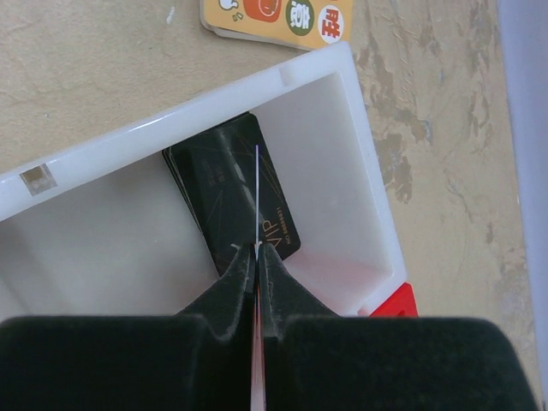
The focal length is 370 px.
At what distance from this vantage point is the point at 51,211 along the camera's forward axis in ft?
0.539

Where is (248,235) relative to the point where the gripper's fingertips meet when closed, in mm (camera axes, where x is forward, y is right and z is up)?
(63, -7, 0)

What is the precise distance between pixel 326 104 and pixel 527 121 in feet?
1.203

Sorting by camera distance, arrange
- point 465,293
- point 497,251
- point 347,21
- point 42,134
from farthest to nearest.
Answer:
point 497,251 > point 465,293 > point 347,21 > point 42,134

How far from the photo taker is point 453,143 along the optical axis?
34.4 centimetres

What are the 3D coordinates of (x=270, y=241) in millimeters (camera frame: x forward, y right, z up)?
(222, -3, -21)

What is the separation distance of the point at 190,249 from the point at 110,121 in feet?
0.256

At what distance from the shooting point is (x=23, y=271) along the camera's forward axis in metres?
0.160

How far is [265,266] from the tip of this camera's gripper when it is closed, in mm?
37

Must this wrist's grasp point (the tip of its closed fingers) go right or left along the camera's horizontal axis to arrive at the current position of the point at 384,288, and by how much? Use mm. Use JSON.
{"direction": "right", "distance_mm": 61}

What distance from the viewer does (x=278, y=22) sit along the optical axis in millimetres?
212

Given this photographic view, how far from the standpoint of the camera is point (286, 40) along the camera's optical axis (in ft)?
0.717

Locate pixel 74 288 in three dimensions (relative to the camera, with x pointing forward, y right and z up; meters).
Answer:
(0.172, -0.095, -0.039)

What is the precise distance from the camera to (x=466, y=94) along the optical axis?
348mm

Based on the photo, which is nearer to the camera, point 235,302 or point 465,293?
point 235,302

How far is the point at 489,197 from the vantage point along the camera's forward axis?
392 millimetres

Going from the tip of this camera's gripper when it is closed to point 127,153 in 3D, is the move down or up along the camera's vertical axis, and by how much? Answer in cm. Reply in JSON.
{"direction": "up", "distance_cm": 3.3}

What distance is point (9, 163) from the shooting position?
0.506ft

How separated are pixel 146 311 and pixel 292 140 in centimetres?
11.8

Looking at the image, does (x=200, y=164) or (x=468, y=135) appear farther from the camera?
(x=468, y=135)

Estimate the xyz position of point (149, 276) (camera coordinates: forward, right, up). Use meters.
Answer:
(0.193, -0.066, -0.037)

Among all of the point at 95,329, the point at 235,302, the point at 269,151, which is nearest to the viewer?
the point at 95,329

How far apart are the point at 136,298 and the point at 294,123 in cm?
12.0

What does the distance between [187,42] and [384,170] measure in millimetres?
176

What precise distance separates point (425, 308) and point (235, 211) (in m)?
0.234

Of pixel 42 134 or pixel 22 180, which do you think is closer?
pixel 22 180

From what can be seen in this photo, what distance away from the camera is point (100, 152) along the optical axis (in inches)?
4.07
